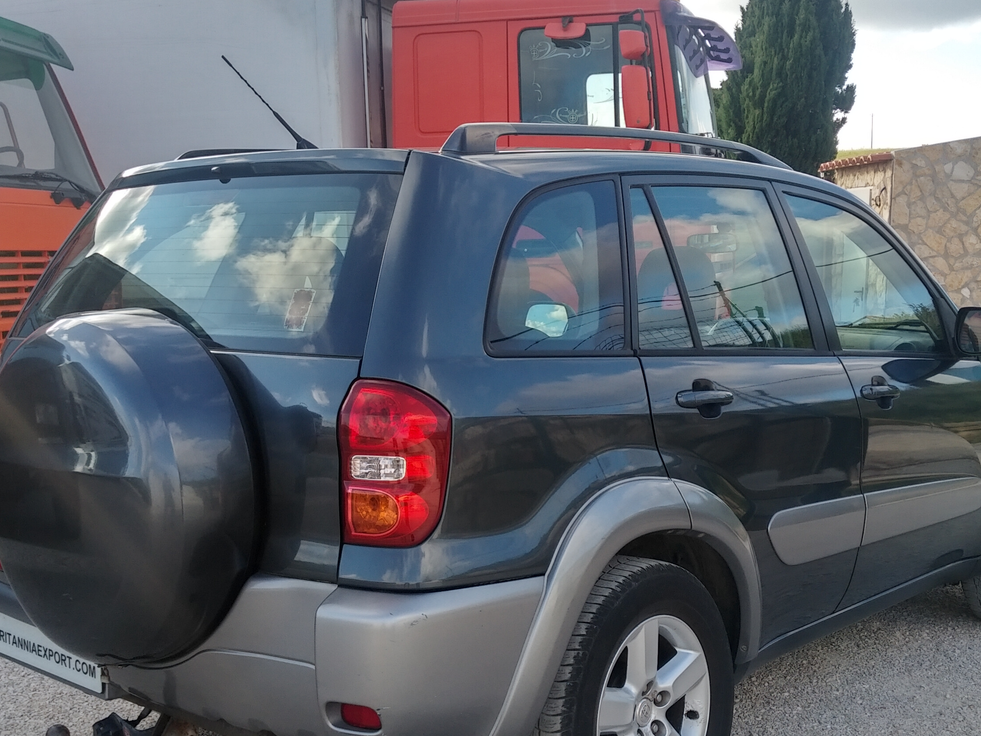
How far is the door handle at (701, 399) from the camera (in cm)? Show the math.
Endpoints: (676, 394), (732, 402)
Physical size ≈ 12.9 cm
Size in pixels = √((732 − 676)² + (402 − 394)²) = 57 px
Focal length ≈ 1240 px
Depth = focal length × physical size / size in pixels = 1240 × 12.9 / 57 = 280.6 cm
